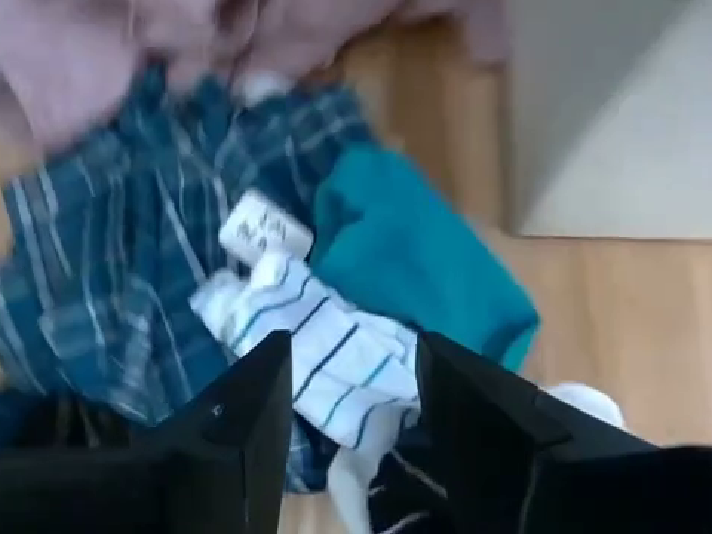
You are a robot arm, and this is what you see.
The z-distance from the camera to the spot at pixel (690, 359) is 29.4 centimeters.
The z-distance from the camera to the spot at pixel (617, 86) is 18.0 centimeters.
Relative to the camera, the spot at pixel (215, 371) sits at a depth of 24.3 centimeters.
